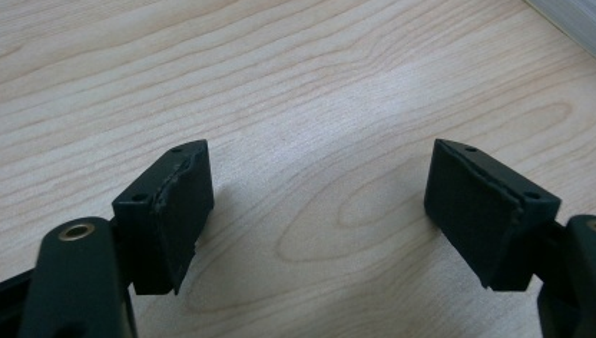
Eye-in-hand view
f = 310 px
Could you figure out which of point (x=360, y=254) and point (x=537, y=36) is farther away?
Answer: point (x=537, y=36)
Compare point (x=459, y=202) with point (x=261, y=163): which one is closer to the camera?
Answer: point (x=459, y=202)
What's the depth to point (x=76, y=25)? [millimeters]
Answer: 142
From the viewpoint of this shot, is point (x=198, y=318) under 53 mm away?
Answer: No
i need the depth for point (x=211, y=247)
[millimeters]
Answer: 100
